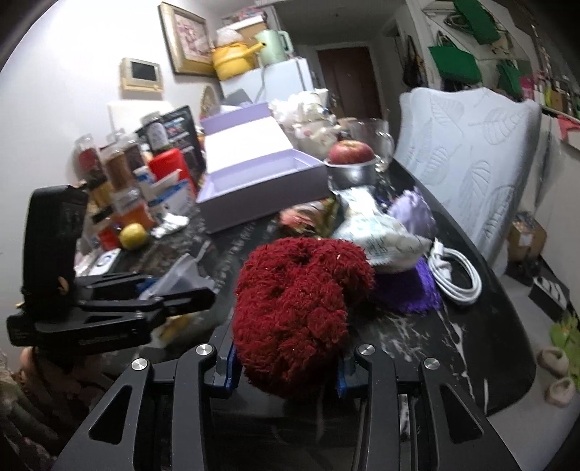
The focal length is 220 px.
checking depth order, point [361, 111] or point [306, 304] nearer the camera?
point [306, 304]

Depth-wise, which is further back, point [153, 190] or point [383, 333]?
point [153, 190]

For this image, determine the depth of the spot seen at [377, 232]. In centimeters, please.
15.0 cm

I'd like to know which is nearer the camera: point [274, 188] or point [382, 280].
point [382, 280]

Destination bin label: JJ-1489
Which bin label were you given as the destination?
JJ-1489

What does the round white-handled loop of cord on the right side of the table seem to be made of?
It looks like a coiled cable with a white plastic covering.

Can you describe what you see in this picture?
A fuzzy dark red object is held in front of a cluttered black tabletop with an open box, jars, bags and a coiled white cable, with a yellow kettle on top of a white appliance behind.

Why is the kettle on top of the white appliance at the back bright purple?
It isn't purple; the kettle there is yellow.

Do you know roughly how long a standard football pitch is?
A standard football pitch is roughly 105 metres long.

